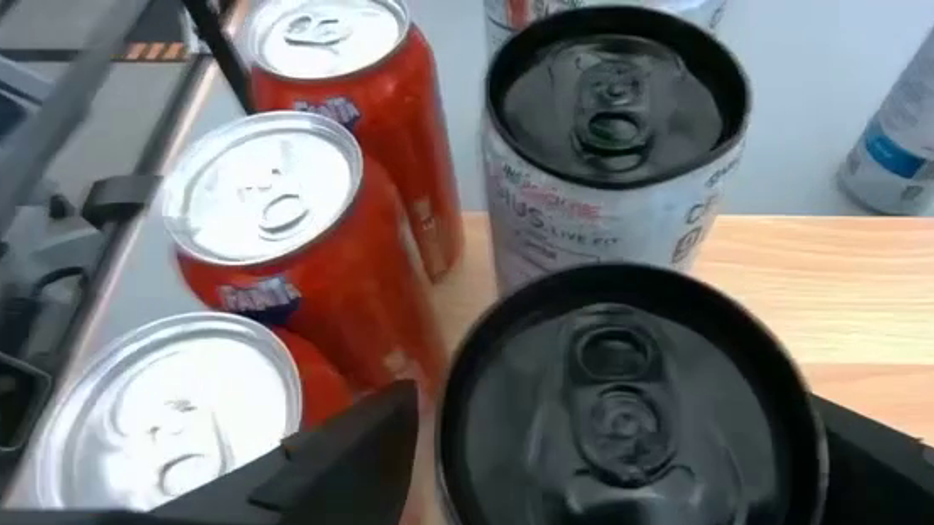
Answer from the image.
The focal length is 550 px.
| alignment offset from the gripper axis to the dark-topped can at (613,124) | 9 mm right; 52 mm up |
| the silver-grey can at (179,407) in-plane gripper correction | 85 mm left; 7 mm down |
| gripper approach offset of the silver-grey can at (179,407) | 8 mm |
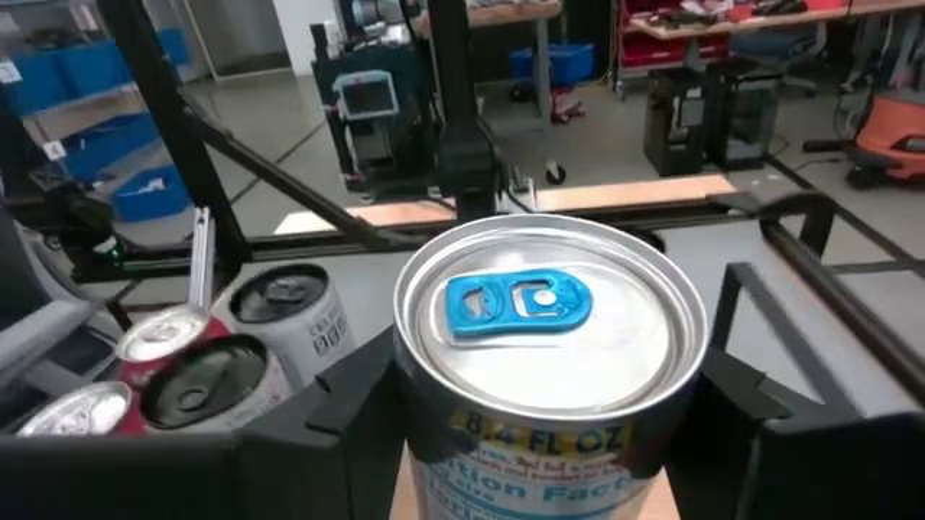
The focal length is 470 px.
| alignment offset from the gripper axis to the can at (551,315) | 5 mm right; 19 mm up |
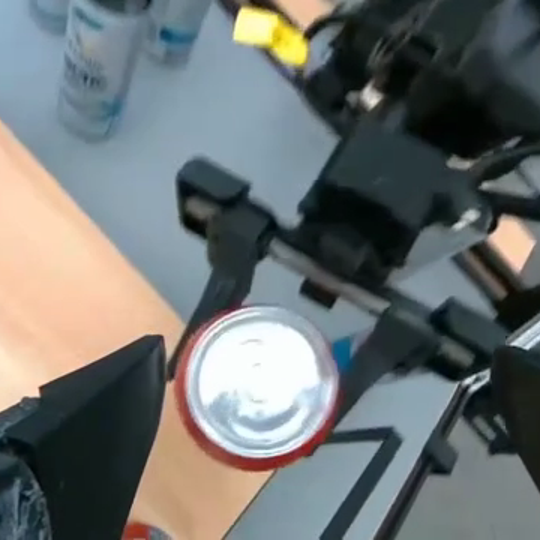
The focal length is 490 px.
| alignment offset from the gripper axis to the can at (255,381) | 20 mm left; 43 mm down |
